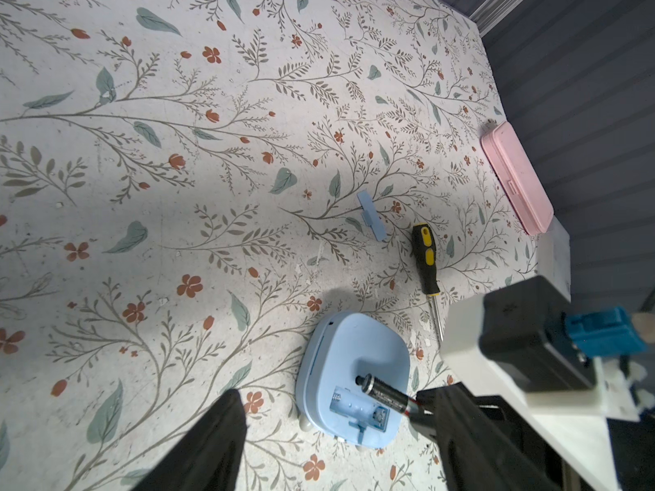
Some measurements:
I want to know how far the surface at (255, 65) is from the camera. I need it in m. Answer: ~0.279 metres
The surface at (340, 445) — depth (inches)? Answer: ~9.3 inches
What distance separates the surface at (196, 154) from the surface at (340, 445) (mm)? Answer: ~260 millimetres
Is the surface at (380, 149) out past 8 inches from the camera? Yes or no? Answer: yes
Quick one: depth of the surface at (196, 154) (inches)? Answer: ~9.1 inches
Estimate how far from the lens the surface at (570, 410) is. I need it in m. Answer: ~0.099 metres
